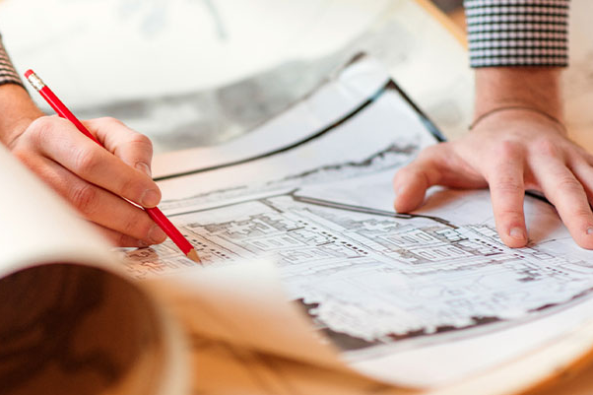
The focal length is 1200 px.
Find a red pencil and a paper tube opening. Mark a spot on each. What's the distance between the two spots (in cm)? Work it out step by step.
Red pencil: at (87, 132), depth ≈ 85.6 cm
Paper tube opening: at (55, 380), depth ≈ 61.4 cm
Offset across the image ≈ 16.1 cm
Depth offset = 85.6 - 61.4 = 24.2 cm
Straight-line distance = sqrt(offset across the image^2 + depth offset^2) = sqrt(16.1^2 + 24.2^2) = 29.1 cm
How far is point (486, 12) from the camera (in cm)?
104.0
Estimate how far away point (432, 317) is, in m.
0.690
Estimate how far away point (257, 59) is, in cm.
121.3
